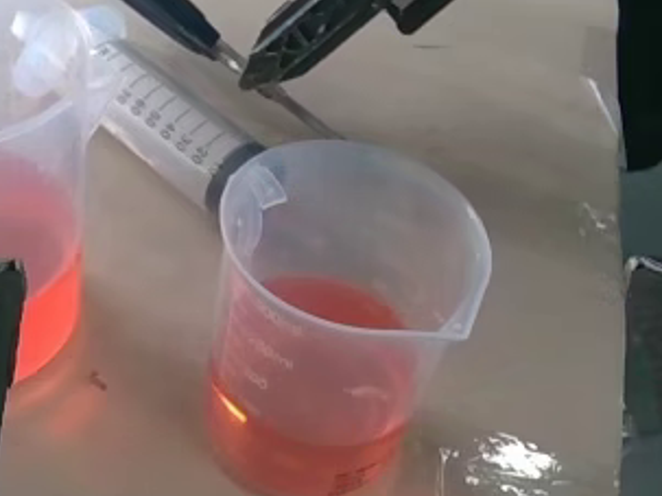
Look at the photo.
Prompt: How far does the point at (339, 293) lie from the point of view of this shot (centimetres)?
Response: 27.8 cm

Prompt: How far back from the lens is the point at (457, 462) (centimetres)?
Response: 29.9 cm

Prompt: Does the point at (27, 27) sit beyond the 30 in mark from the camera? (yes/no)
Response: No

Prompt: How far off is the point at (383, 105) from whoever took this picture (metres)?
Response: 0.441 m

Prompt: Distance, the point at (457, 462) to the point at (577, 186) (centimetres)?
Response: 17.4 cm

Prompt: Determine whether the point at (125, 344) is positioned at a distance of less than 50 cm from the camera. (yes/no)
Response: Yes

